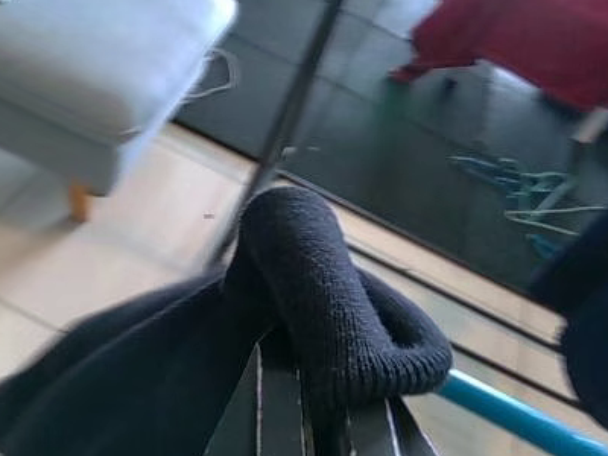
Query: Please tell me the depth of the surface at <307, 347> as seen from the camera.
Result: about 8.0 centimetres
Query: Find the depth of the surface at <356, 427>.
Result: about 7.2 centimetres
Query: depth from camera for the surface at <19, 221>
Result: about 108.1 centimetres
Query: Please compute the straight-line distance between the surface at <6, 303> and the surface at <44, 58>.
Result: about 39.5 centimetres
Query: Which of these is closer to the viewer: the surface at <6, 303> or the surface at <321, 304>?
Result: the surface at <321, 304>
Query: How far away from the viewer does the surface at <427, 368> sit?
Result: about 8.1 centimetres
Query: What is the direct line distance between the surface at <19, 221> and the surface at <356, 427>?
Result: about 113.6 centimetres
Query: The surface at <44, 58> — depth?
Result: about 90.0 centimetres
